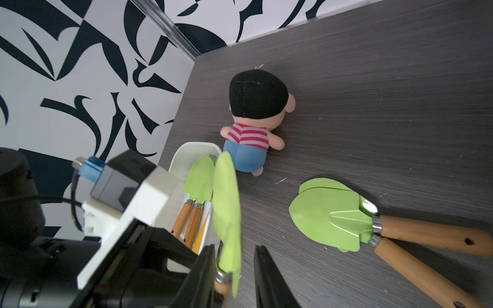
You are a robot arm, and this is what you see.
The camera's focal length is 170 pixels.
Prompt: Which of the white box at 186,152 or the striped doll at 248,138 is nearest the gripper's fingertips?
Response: the striped doll

